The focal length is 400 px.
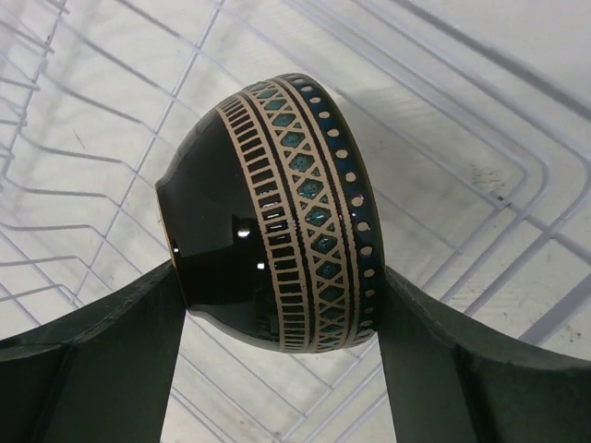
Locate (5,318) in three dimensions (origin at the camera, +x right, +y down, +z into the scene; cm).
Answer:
(-28.8, 9.7, 39.1)

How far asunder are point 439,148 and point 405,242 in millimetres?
59

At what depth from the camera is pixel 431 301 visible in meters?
0.10

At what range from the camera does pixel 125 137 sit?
30.0 centimetres

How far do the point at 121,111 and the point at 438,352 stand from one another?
0.29 meters

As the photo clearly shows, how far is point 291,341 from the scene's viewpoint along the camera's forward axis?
0.419 feet

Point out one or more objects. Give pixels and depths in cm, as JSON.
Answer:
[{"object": "brown bowl", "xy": [274, 213], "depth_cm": 11.1}]

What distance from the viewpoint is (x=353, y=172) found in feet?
0.37

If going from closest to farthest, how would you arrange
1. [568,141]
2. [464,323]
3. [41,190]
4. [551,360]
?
1. [551,360]
2. [464,323]
3. [568,141]
4. [41,190]

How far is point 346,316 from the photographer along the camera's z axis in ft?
0.40

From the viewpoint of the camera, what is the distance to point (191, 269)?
0.12 meters

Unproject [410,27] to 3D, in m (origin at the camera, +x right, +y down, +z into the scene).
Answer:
(0.064, -0.108, 0.222)

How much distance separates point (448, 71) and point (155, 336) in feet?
0.66

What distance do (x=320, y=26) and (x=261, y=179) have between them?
0.537ft

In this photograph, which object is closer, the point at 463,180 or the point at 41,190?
the point at 463,180

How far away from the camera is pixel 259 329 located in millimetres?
126

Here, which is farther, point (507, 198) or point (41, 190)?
point (41, 190)

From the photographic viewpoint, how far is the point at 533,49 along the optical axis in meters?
0.20
